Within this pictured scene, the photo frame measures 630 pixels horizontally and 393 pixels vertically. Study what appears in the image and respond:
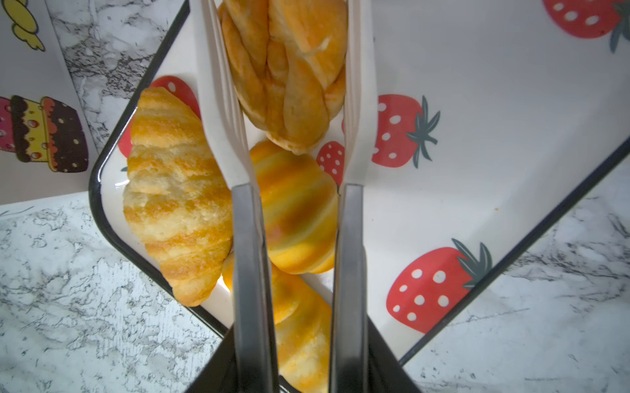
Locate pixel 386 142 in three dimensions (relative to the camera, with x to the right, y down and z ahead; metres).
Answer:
(0.057, -0.031, 0.155)

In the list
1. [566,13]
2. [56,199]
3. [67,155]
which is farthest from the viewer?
[56,199]

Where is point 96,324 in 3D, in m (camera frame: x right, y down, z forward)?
(-0.196, 0.120, 0.207)

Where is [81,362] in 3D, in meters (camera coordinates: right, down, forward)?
(-0.219, 0.160, 0.215)

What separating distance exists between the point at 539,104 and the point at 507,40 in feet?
0.143

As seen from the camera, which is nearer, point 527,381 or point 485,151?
point 485,151

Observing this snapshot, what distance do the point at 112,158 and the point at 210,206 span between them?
96 millimetres

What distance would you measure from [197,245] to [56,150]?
120mm

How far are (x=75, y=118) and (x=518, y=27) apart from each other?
31.6cm

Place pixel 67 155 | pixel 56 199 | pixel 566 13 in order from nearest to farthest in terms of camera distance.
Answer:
pixel 566 13, pixel 67 155, pixel 56 199

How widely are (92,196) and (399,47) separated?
0.245 metres

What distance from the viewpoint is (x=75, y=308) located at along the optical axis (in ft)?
0.679

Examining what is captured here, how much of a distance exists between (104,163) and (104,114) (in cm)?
4.1

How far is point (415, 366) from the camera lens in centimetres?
18.0

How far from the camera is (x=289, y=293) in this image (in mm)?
151

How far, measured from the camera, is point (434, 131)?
0.151 metres

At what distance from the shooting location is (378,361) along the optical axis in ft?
0.212

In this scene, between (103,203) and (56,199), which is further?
(56,199)

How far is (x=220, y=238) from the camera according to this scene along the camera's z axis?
0.150 m

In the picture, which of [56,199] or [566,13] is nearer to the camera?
[566,13]

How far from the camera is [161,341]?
0.202 m

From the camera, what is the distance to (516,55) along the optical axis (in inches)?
5.48

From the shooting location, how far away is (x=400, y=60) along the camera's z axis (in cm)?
14.6
